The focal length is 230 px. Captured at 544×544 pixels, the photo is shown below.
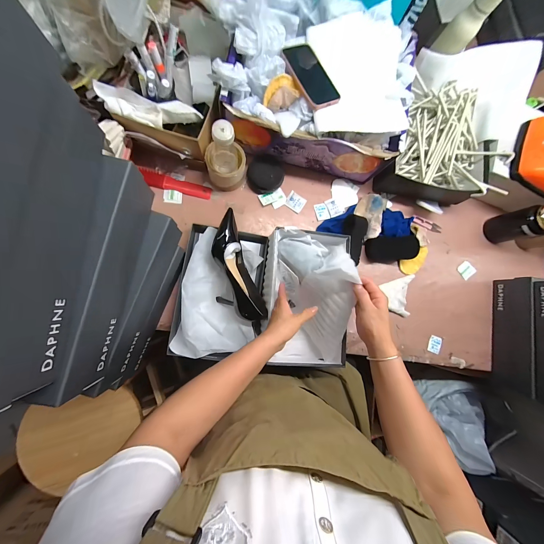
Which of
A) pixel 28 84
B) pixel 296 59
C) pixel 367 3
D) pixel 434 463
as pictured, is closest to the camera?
pixel 28 84

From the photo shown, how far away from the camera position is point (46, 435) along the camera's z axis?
1.817 ft

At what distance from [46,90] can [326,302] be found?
47.8 centimetres

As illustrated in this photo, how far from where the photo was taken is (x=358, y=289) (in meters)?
0.437

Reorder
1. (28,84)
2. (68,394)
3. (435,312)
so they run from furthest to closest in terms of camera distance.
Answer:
(435,312)
(68,394)
(28,84)

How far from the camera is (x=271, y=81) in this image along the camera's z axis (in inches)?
18.47

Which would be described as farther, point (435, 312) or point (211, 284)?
point (435, 312)

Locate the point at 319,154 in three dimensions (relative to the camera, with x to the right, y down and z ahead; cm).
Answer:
(11.2, -27.8, 55.1)

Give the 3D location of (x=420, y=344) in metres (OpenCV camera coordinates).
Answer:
(0.406, 0.199, 0.637)

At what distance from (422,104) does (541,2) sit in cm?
40.2

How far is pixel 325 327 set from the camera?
50.3 centimetres

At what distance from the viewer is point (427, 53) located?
560mm

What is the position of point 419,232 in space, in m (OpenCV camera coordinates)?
(0.393, -0.106, 0.624)

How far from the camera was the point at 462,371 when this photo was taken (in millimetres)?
665

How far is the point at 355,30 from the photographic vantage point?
49.2 cm

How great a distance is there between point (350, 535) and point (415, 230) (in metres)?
0.631

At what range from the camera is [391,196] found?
660 millimetres

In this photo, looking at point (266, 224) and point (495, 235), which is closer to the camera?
point (266, 224)

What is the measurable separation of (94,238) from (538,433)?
4.001 ft

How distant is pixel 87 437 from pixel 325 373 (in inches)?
24.49

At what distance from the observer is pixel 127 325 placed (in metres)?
0.377

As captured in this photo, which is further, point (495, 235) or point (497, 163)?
point (495, 235)

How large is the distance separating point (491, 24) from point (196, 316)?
118.2 centimetres
